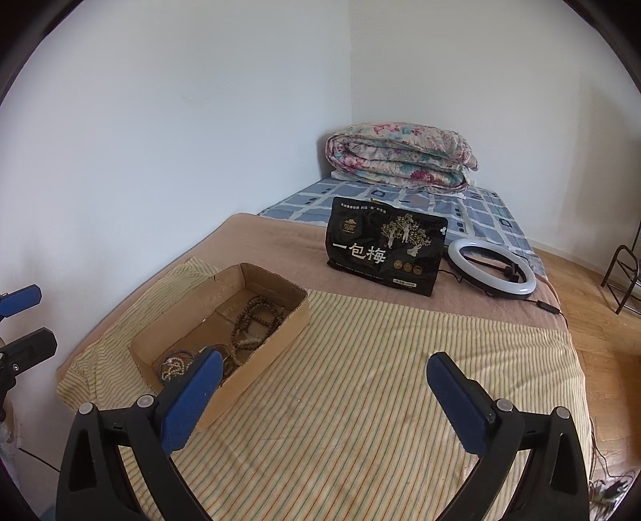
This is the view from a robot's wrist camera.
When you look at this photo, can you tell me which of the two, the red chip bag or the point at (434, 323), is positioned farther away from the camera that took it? not in view
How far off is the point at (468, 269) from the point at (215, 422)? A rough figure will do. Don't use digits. fifty-three centimetres
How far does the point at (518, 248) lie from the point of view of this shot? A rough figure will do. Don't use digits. sixty-three centimetres
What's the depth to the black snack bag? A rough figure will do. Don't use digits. forty-six centimetres
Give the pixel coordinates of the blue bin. not in frame
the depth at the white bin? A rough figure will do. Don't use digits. can't see any white bin
